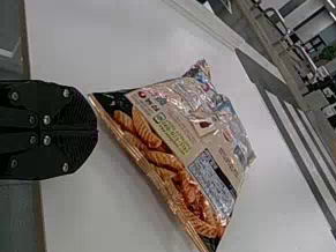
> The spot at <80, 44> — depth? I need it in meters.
It's 0.279 m away.
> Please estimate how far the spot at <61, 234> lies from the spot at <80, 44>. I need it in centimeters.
Estimated: 19.9 cm.
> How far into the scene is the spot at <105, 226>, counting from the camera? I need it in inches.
Approximately 7.4 in.
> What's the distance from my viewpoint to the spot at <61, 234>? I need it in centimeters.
I'd say 16.5 cm.
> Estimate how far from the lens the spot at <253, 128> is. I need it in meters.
Roughly 0.523 m.
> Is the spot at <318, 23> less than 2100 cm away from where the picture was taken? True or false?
true
